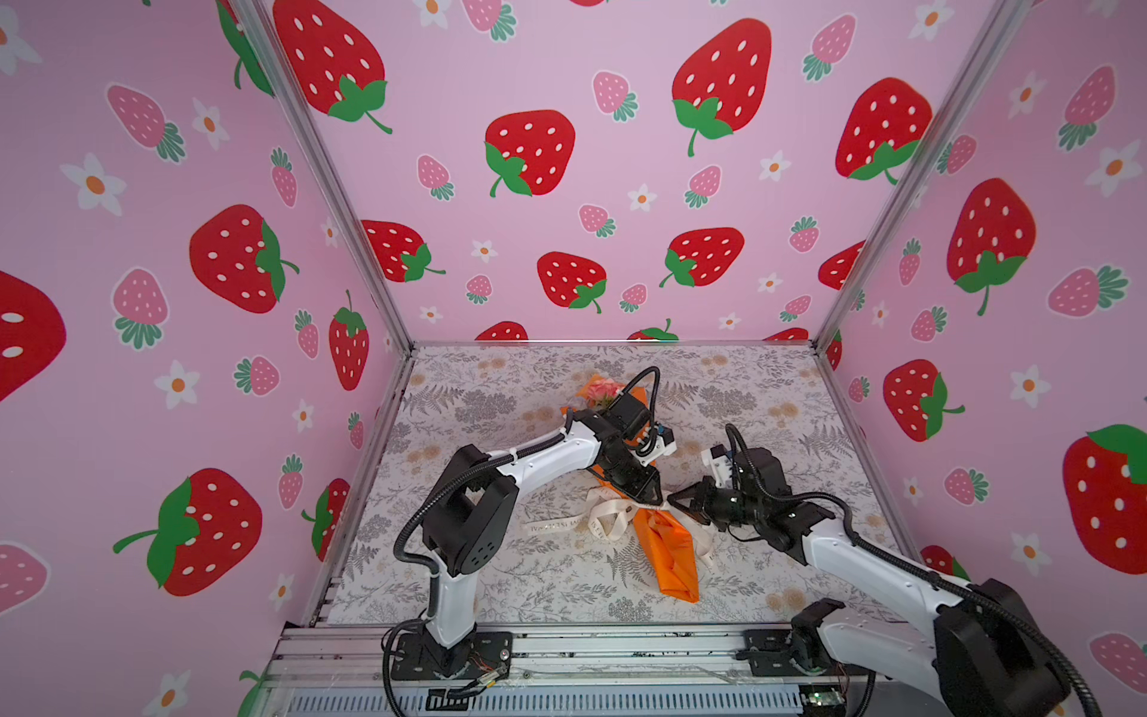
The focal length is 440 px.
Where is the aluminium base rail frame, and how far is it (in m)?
(318, 670), 0.743 m
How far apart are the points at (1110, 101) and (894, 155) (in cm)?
34.0
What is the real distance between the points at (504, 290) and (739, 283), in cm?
61.3
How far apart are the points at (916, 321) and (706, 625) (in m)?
0.751
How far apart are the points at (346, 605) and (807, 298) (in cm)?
127.1
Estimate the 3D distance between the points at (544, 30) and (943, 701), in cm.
107.1
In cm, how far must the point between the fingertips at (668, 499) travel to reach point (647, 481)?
9.7
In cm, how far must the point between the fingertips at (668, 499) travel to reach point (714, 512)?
10.8
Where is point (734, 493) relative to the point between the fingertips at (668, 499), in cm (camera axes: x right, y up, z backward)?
9.5, 3.5, 9.6
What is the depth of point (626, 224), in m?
1.007
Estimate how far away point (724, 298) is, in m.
1.161
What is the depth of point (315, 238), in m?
0.907
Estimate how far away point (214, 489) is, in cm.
63.9
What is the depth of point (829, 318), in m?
1.209
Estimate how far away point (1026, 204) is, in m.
0.684
